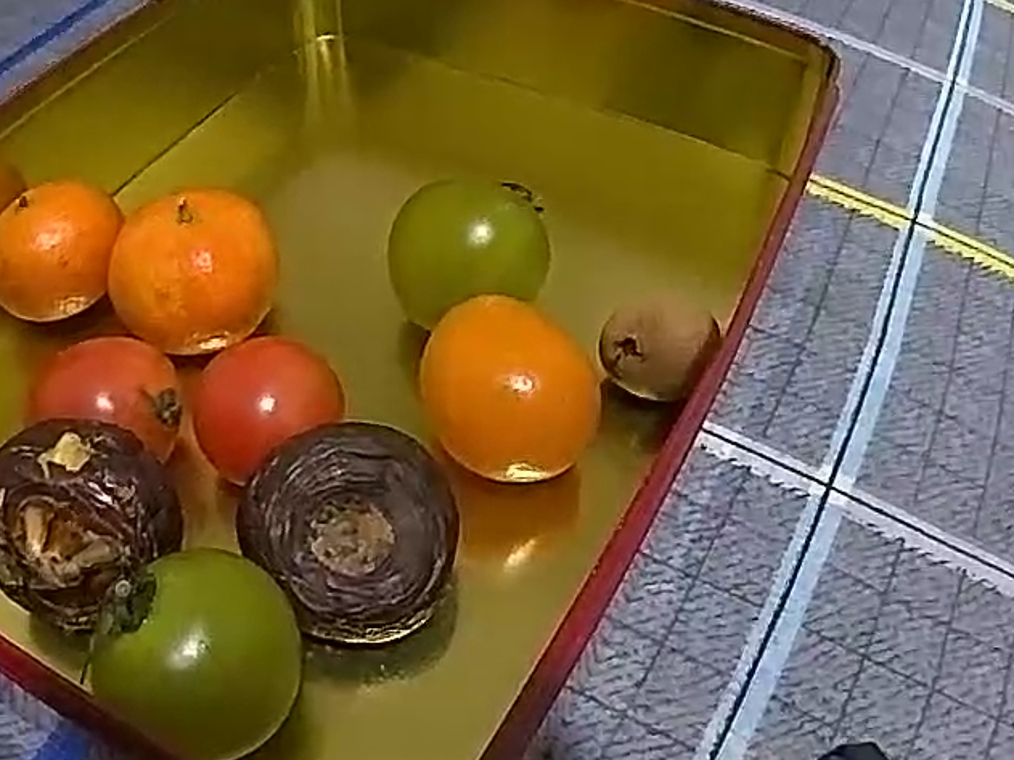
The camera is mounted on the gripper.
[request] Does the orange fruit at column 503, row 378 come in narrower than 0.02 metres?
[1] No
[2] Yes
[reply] [1] No
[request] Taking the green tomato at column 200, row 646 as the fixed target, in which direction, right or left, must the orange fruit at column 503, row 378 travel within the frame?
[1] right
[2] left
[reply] [2] left
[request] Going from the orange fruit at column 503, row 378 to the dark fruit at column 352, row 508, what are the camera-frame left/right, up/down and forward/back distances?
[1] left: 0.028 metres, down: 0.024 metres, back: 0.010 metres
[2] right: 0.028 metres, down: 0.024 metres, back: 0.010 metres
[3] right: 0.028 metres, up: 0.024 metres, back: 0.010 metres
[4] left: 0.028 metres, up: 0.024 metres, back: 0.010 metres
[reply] [1] left: 0.028 metres, down: 0.024 metres, back: 0.010 metres
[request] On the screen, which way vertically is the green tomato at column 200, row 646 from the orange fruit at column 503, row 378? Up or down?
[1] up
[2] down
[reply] [2] down
